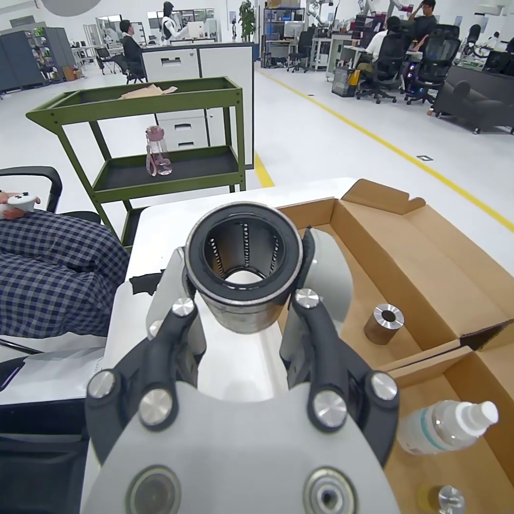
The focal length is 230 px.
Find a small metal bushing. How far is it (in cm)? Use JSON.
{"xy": [383, 323], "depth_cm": 29.9}
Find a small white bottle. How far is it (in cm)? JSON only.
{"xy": [444, 425], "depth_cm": 18.1}
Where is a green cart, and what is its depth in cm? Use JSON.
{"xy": [174, 185], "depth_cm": 96.8}
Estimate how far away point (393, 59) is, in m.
3.438
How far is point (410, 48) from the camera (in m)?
3.539
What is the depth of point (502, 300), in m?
0.372
